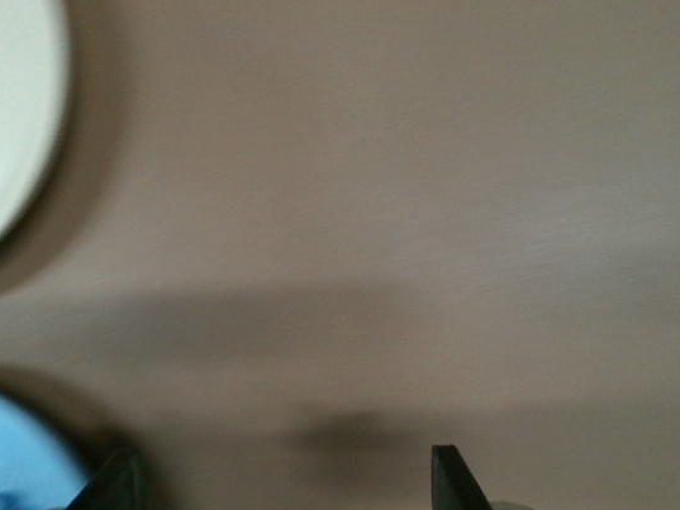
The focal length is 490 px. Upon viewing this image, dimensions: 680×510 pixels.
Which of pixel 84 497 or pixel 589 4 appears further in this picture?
pixel 589 4

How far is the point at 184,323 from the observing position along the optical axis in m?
0.21

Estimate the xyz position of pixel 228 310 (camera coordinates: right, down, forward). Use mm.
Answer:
(-47, 24, 206)

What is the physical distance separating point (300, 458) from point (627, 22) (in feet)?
0.72

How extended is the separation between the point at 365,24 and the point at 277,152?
6.5cm

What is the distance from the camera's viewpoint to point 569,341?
196mm

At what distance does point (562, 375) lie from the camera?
0.20 m

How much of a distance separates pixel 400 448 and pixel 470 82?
0.499ft

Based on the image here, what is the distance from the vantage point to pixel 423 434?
198 millimetres

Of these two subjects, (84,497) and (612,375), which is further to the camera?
(612,375)

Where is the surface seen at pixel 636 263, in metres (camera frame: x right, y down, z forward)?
(0.117, 0.004, 0.196)

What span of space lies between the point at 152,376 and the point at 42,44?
0.498ft

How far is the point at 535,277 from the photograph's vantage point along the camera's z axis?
0.651 feet

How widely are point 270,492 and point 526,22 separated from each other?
0.22 meters

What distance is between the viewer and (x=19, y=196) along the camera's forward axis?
0.656ft

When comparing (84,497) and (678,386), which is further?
(678,386)

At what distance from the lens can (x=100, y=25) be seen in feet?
0.71

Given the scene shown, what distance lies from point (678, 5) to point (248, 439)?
0.805ft

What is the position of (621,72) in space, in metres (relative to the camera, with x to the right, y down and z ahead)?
(0.112, -0.072, 0.201)

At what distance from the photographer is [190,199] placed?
20.9 cm

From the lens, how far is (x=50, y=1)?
0.20 meters
